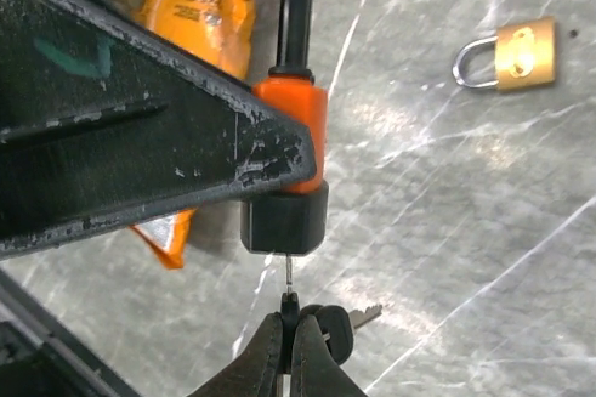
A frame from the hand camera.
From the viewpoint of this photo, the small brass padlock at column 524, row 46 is 10.7 in away.
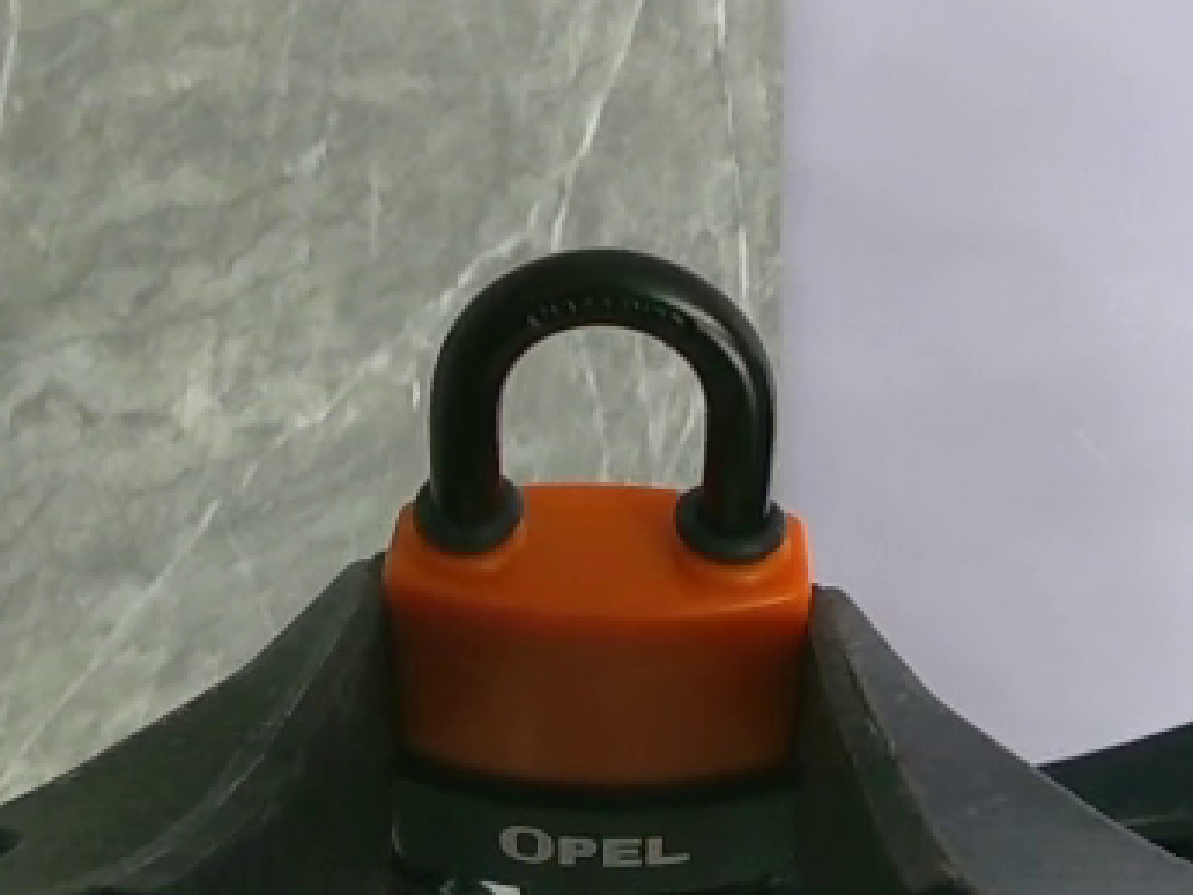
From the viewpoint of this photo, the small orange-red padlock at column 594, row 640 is 5.1 in away.
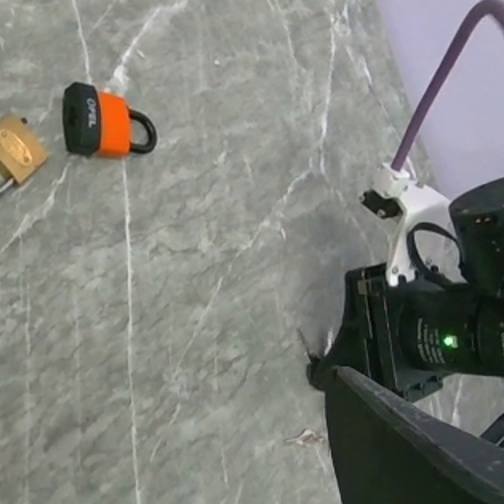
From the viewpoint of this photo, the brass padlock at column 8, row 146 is 15.4 in away.
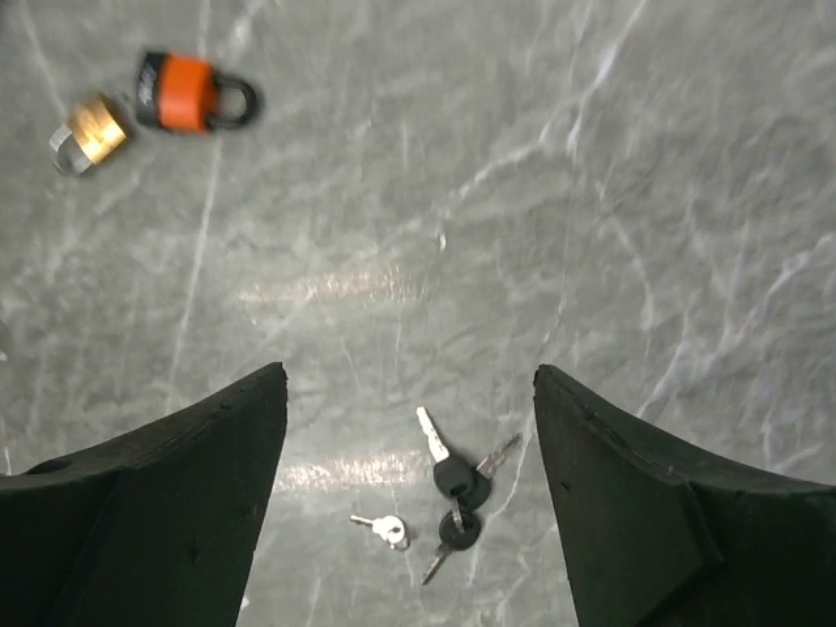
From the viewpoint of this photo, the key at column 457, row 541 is 11.6 in away.
